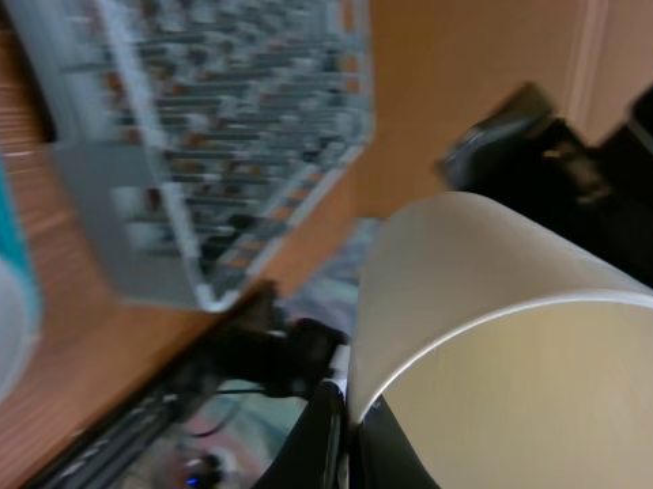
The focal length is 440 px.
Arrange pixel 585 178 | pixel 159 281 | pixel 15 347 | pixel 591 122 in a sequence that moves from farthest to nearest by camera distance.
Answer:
pixel 591 122 > pixel 159 281 > pixel 15 347 > pixel 585 178

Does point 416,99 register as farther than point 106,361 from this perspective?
Yes

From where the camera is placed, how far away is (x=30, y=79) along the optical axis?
1.079 feet

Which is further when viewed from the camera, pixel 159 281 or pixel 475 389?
pixel 159 281

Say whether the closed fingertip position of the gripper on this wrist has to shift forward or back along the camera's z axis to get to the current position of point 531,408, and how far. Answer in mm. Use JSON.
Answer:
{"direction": "forward", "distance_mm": 21}

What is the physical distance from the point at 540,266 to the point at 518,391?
58mm

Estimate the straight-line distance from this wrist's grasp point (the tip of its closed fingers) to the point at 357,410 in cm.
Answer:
2.0

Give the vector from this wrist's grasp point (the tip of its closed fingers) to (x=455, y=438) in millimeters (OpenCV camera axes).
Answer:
(32, 19, 24)

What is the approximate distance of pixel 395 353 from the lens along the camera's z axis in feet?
0.244

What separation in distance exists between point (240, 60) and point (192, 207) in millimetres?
185

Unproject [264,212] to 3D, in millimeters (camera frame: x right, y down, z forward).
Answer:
(-73, -38, 534)

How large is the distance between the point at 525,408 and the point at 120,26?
0.302 m

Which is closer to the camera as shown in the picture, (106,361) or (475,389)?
(475,389)

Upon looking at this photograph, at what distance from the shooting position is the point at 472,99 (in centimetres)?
84.1

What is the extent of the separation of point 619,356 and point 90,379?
0.427 meters

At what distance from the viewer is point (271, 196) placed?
1.833 ft

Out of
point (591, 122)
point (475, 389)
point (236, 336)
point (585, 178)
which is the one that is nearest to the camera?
point (475, 389)

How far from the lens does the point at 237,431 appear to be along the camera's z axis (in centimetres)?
148.2

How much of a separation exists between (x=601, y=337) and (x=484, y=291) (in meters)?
0.054

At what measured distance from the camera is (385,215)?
994 mm

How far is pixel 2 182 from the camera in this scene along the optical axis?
30.7cm

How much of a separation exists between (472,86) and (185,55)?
22.67 inches

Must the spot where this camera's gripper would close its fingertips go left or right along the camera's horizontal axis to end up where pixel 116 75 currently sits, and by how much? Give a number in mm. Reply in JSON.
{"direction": "left", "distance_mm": 143}

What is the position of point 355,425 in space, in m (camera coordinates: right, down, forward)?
(0.005, 0.030, 0.073)

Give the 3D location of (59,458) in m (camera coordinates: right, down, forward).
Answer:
(-0.226, 0.181, 0.381)

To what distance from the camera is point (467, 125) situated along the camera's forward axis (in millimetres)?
860

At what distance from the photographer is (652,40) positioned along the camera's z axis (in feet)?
2.296
